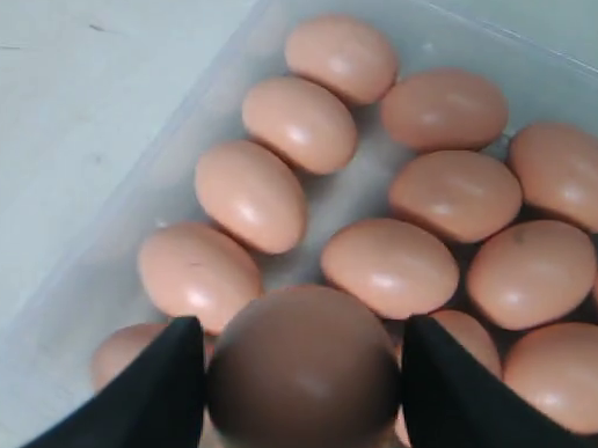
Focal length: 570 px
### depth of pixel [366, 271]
Roughly 23 cm.

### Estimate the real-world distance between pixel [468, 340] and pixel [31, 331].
Roughly 20 cm.

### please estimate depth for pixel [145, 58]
Roughly 32 cm.

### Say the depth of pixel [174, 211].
Roughly 29 cm.

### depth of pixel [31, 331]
Roughly 27 cm.

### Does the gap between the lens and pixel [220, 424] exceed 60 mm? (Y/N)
Y.

